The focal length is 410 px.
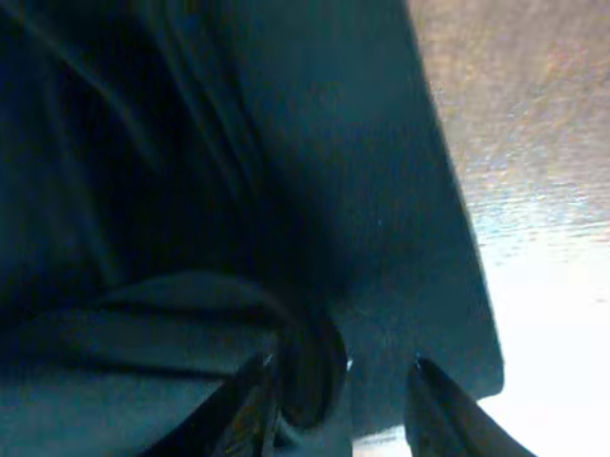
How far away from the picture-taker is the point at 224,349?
0.14m

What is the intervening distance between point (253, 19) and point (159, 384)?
12.6 cm

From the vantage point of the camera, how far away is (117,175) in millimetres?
138

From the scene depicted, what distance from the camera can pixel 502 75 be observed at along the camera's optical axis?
0.12 meters

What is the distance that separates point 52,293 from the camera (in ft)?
0.49

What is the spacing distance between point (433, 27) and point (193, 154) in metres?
0.08

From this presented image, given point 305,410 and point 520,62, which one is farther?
point 305,410

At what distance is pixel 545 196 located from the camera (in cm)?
12.7

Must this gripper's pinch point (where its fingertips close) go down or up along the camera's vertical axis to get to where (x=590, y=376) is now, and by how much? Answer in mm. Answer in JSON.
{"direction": "down", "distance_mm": 19}

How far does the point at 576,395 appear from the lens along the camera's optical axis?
141 mm

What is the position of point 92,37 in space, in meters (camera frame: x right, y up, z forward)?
(-0.064, 0.058, 0.129)

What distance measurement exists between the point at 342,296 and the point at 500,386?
0.220 ft

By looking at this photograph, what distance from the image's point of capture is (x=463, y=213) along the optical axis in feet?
0.43

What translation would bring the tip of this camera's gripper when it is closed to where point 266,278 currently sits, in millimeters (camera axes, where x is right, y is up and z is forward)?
(-21, 18, 45)

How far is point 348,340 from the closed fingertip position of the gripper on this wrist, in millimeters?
48

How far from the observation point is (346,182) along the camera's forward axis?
130mm

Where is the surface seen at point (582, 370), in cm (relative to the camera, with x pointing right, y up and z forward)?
(10.0, -5.1, 13.9)

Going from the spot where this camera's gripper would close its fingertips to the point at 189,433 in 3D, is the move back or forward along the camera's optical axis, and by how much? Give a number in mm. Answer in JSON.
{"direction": "back", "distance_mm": 34}

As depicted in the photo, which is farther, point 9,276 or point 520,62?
point 9,276

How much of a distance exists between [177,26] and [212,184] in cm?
4.8

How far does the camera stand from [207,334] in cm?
14.5

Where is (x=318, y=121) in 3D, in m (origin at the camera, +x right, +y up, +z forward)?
(0.004, 0.033, 0.127)

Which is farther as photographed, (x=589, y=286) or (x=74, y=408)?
(x=74, y=408)

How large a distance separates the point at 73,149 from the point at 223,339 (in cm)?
7.9

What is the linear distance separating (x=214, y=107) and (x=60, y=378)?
0.366 feet
